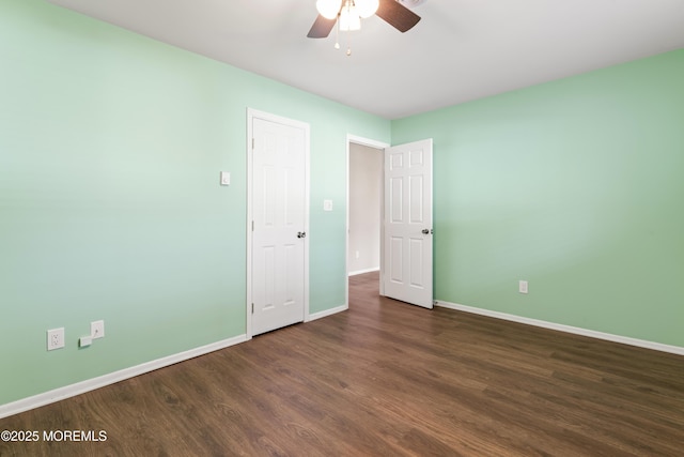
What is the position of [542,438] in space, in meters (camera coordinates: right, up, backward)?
(1.05, -1.10, -1.62)

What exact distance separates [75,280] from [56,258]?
0.18 m

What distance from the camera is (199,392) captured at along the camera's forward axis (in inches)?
81.2

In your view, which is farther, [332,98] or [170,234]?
[332,98]

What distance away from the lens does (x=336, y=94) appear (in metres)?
3.46

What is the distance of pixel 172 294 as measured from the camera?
247 cm

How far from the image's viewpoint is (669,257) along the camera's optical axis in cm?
262

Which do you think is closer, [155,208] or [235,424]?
[235,424]

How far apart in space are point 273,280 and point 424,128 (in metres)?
2.80

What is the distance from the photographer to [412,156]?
408cm

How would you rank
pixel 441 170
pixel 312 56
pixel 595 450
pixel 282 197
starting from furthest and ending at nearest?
1. pixel 441 170
2. pixel 282 197
3. pixel 312 56
4. pixel 595 450

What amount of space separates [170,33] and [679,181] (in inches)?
166

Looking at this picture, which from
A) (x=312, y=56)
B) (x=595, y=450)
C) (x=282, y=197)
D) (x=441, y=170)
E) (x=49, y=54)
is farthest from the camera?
(x=441, y=170)

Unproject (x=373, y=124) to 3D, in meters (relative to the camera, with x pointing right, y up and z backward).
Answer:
(0.43, 1.42, -4.23)

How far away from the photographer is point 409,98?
11.9 ft

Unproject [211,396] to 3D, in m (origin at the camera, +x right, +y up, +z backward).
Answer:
(-0.85, -1.09, -2.01)

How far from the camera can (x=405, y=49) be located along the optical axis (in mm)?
2518

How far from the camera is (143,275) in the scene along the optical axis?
2.33 metres

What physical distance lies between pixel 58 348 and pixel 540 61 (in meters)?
4.30

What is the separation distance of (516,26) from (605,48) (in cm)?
95

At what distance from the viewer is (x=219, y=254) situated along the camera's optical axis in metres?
2.74

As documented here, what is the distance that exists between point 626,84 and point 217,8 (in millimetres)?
3460

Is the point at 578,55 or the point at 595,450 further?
the point at 578,55
